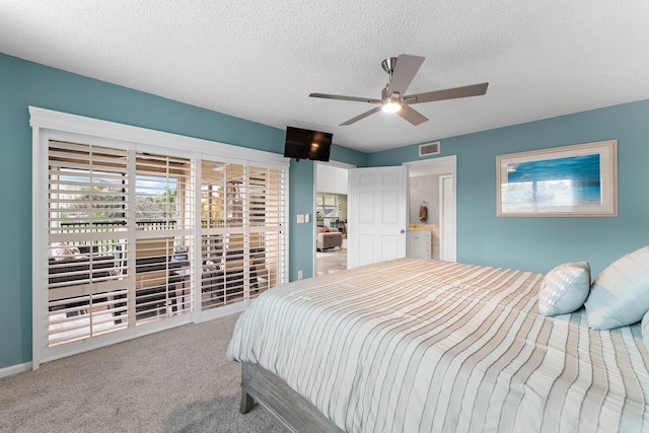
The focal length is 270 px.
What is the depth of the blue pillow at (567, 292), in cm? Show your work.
Opposite edges: (564, 263), (564, 314)
Real size ≈ 24.4 cm
Size in the image = 314 - 263 = 51 px
Distance = focal length * real size / size in the image = 270 * 24.4 / 51 = 129.2 cm
